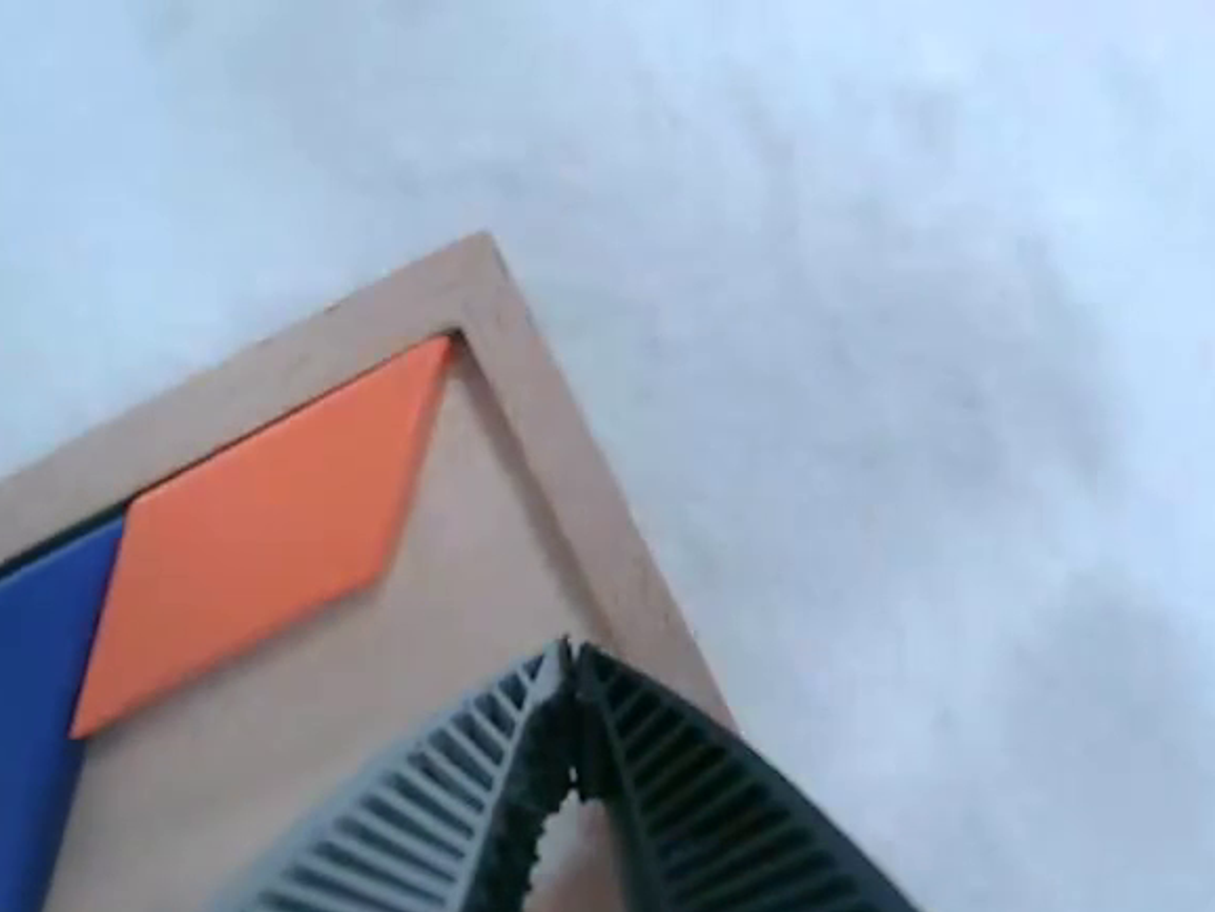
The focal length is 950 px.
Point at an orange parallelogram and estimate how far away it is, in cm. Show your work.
Location: (282, 524)
Edge pixels: (216, 456), (302, 615)
Size in pixels = √((302 − 216)² + (615 − 456)²) = 181 px
Physical size ≈ 2.3 cm
Depth = focal length × physical size ÷ size in pixels = 950 × 2.3 ÷ 181 = 12.1 cm
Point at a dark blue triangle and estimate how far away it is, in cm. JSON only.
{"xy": [26, 625], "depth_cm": 12.4}
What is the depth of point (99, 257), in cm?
12.2
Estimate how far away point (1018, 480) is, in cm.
13.0
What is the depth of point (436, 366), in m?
0.122
